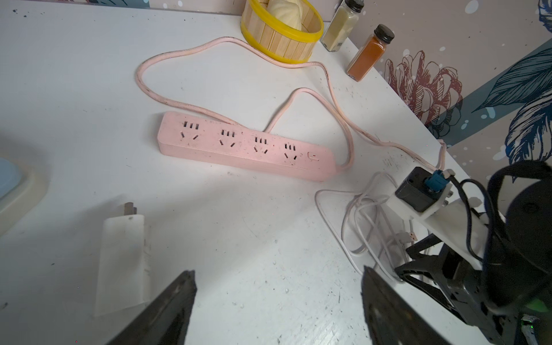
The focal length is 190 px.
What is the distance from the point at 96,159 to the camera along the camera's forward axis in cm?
19.8

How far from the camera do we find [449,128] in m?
0.548

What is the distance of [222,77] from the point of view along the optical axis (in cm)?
31.8

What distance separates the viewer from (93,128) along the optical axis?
0.210 meters

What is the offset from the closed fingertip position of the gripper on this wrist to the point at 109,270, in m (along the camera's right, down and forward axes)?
(-0.119, 0.018, 0.044)

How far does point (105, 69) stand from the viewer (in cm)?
24.6

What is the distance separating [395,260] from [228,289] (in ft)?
0.789

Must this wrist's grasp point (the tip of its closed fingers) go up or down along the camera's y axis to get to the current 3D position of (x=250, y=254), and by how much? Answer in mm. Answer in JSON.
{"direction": "down", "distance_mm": 37}

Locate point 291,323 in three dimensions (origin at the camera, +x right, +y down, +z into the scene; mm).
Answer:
(17, 148, 197)

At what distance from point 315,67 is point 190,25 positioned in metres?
0.266

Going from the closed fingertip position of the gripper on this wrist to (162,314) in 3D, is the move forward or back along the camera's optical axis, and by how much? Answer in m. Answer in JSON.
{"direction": "back", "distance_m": 0.026}

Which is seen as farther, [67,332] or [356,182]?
[356,182]

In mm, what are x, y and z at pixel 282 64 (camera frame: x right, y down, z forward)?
(15, -197, 392)

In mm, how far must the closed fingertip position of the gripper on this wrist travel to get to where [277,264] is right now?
133

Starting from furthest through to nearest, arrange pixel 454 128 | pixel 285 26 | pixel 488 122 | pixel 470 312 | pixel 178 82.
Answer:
pixel 454 128 → pixel 488 122 → pixel 285 26 → pixel 178 82 → pixel 470 312

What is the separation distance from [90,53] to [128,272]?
0.269 metres

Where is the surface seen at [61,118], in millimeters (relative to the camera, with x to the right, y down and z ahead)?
(-224, -50, 203)

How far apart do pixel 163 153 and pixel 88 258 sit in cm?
11.0

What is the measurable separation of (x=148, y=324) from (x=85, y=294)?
147 mm

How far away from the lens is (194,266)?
0.188 m

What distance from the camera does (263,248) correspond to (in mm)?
220

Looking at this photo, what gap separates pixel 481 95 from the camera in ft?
1.578

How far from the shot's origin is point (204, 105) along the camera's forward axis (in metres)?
0.280

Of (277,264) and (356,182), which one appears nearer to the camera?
(277,264)

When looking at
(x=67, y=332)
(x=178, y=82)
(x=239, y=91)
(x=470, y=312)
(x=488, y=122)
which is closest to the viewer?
(x=67, y=332)

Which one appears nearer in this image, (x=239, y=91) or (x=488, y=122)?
(x=239, y=91)

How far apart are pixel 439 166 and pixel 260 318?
0.490 meters
